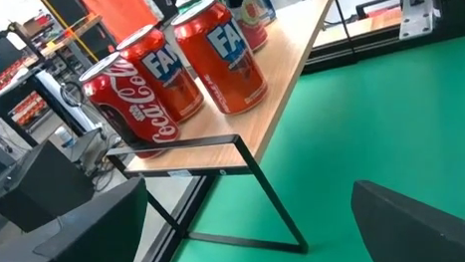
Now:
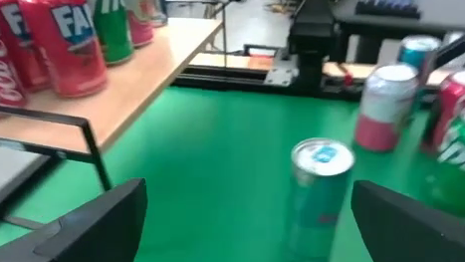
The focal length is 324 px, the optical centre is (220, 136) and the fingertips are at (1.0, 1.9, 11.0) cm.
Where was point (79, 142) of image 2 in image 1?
[235, 158]
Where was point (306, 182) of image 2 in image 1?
out of view
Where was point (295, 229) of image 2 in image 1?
out of view
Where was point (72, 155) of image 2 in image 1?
[231, 171]
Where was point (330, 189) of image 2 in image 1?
out of view
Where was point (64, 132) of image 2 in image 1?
[220, 152]
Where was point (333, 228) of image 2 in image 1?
out of view
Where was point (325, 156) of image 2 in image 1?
out of view
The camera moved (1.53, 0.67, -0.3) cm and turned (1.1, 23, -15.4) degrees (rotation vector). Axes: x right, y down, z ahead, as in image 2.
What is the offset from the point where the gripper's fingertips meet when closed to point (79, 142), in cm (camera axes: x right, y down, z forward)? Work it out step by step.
Same point in image 1: (235, 158)
Lens distortion: small, but the shift is too small to rely on once the turn is undone
Depth: about 29.5 cm
Right of the camera: about -13.0 cm
Down from the camera: about 0.6 cm
From the fingertips = (right, down, depth) - fingertips = (-13.0, 0.6, 29.5) - (1.0, 1.9, 11.0) = (-14.0, -1.3, 18.5) cm
Between the fingers? no
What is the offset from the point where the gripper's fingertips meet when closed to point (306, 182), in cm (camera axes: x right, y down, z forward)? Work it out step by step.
Same point in image 1: out of view, so can't triangulate
Depth: about 28.0 cm
Right of the camera = (x - centre x) * depth / focal length = (306 - 220) * 28.0 / 324 = 7.4 cm
Down from the camera = (y - centre y) * depth / focal length = (182 - 136) * 28.0 / 324 = 4.0 cm
From the fingertips = (right, down, depth) - fingertips = (7.4, 4.0, 28.0) - (1.0, 1.9, 11.0) = (6.4, 2.1, 17.0) cm
Between the fingers? no
